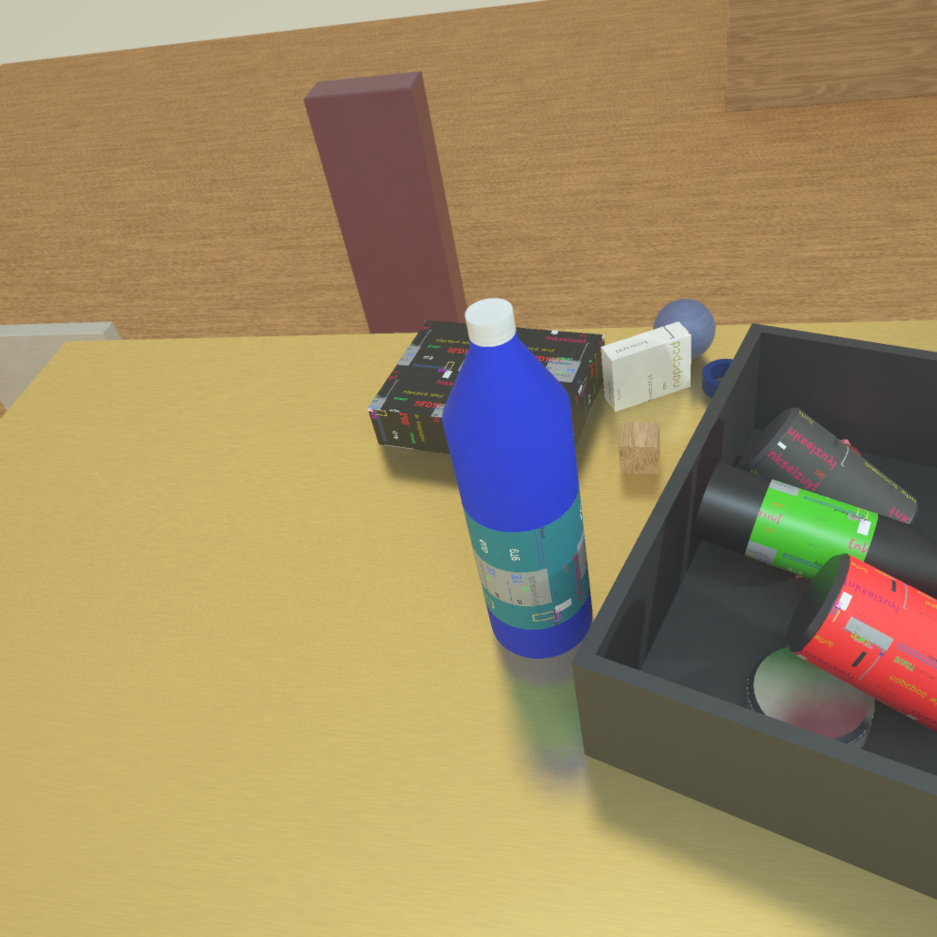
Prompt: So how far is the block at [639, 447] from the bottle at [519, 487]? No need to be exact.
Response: 28 centimeters.

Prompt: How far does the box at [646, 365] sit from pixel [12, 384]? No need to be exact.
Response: 180 centimeters.

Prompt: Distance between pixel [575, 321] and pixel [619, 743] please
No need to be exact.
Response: 204 centimeters.

